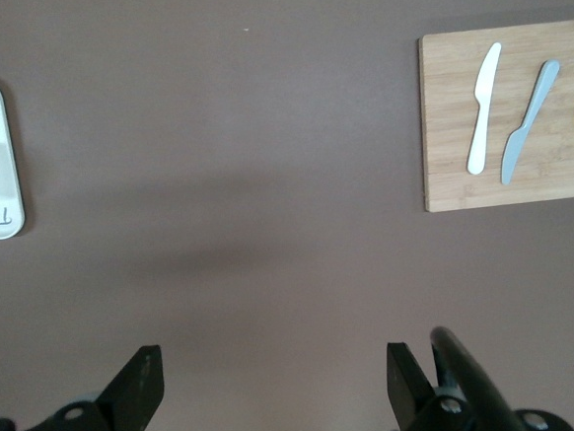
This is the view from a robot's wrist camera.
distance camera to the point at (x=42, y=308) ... 57.3 centimeters
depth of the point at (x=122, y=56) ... 50.3 centimeters
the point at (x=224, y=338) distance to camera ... 58.4 centimeters
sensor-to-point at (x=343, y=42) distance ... 50.1 centimeters
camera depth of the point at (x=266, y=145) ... 52.8 centimeters
